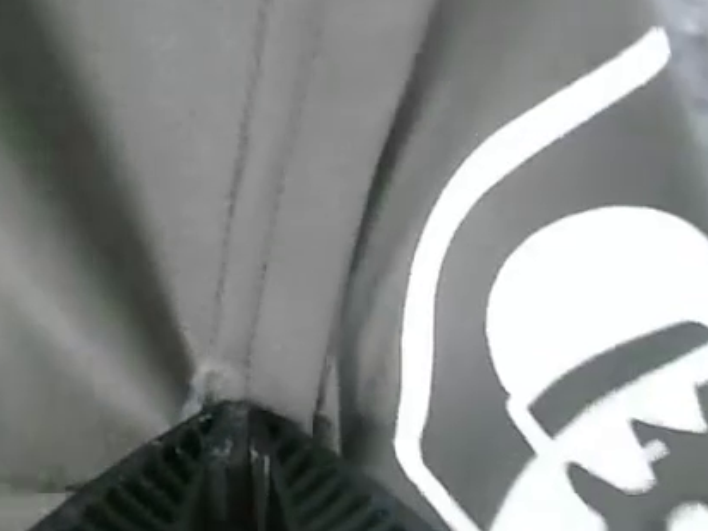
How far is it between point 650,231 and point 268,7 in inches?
2.71

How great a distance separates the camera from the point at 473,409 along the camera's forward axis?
5.30 inches

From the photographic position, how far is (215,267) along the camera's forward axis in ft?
0.421

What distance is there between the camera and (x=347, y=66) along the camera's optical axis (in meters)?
0.121

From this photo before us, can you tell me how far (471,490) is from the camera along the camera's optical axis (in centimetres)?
13.9

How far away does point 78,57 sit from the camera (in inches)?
4.71

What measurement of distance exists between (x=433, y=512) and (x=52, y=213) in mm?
84

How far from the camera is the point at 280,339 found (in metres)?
0.130

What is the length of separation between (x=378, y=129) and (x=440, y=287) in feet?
0.090

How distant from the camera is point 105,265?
0.418 feet

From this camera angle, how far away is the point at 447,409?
0.440 feet

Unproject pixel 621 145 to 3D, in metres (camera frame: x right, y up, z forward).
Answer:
(0.041, 0.018, 0.125)

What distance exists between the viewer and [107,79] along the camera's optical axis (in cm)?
12.1

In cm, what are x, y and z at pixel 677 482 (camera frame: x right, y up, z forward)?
(5.7, -3.8, 14.3)

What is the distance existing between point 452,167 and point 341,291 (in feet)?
0.087

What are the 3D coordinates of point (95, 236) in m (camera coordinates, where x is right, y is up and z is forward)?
(-0.043, 0.005, 0.127)

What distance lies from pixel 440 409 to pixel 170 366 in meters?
0.047

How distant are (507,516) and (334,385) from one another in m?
0.040
